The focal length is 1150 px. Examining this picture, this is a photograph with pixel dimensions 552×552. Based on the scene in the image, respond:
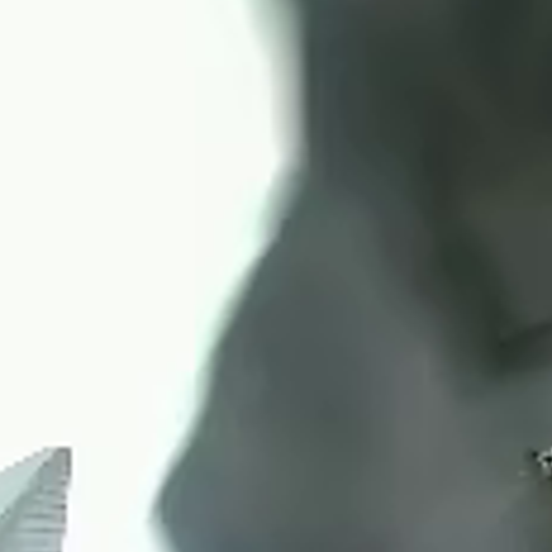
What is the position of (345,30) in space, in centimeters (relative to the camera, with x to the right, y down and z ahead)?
(1.5, -5.2, 24.6)

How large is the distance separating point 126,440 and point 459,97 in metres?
0.109

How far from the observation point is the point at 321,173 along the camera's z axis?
0.254 meters

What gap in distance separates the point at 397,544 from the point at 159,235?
0.115 meters

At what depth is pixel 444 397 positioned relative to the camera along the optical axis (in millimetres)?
292

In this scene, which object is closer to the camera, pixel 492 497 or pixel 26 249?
pixel 26 249

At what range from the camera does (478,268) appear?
0.285 metres

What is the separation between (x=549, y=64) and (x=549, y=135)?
1.8 centimetres

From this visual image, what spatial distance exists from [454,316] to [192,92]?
9.4 centimetres

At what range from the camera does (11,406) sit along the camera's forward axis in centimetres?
23.5

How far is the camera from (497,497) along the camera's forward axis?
315 mm

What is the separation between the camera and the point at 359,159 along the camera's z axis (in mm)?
258

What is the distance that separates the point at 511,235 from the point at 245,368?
7.9cm

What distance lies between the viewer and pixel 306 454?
0.275 m

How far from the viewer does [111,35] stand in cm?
22.0

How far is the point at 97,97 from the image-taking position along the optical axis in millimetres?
223

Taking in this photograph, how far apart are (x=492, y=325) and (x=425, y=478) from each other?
0.044m

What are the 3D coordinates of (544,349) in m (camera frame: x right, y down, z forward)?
(0.072, 0.020, 0.305)

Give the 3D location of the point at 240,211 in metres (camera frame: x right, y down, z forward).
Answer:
(-0.008, -0.014, 0.246)
